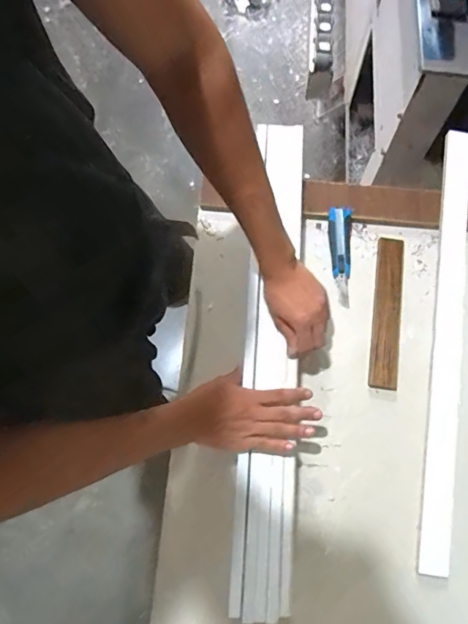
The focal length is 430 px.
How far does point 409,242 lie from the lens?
2.434ft

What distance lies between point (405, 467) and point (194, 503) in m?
0.329

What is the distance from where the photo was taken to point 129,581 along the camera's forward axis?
4.165ft

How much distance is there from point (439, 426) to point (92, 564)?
112.5 centimetres

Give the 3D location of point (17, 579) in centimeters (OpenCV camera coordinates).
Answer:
(-62.2, 78.2, 130.6)

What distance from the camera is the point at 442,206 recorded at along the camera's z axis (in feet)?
2.436

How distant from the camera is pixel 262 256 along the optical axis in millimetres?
606

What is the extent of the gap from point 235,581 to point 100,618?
2.977ft

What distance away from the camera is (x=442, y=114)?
89.5 centimetres

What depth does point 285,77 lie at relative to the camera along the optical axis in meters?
1.905

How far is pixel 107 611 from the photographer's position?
4.030 feet

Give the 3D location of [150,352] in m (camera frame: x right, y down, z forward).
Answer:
(-0.118, 0.061, 0.642)

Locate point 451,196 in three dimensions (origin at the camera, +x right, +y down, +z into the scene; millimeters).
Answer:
(392, -208, 730)

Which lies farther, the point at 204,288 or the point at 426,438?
the point at 204,288

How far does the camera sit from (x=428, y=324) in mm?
691

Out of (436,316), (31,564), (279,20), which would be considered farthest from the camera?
(279,20)

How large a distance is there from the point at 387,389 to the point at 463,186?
39.3 cm

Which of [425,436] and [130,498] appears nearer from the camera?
[425,436]

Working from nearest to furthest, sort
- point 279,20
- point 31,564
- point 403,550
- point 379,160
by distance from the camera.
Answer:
point 403,550
point 379,160
point 31,564
point 279,20

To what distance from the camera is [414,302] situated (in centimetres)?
70.7

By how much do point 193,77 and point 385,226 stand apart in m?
0.450

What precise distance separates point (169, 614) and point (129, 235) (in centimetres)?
52.0

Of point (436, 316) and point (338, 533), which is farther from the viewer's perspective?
point (436, 316)
